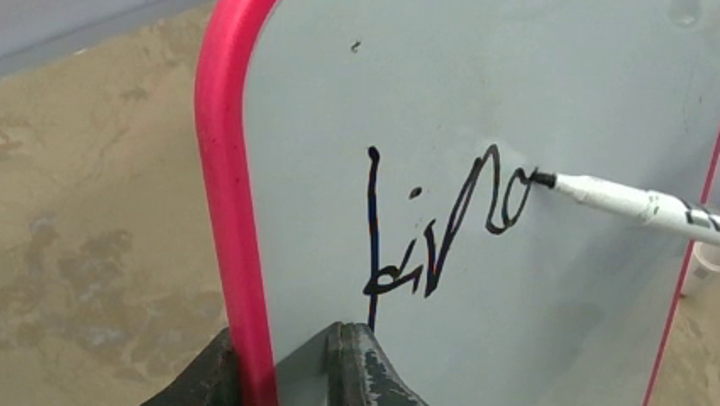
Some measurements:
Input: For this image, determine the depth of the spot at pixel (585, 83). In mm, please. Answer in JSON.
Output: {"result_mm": 202}
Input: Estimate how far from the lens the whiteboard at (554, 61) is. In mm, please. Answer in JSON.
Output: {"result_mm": 184}
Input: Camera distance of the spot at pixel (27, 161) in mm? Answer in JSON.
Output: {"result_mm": 541}
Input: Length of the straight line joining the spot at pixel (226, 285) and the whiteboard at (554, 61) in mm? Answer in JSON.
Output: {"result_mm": 107}
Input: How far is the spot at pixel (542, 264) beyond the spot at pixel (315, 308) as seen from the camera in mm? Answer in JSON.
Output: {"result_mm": 83}
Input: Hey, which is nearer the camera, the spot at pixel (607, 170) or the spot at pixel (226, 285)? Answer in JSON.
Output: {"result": "spot at pixel (226, 285)"}
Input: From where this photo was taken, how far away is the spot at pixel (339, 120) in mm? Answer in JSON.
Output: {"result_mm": 127}
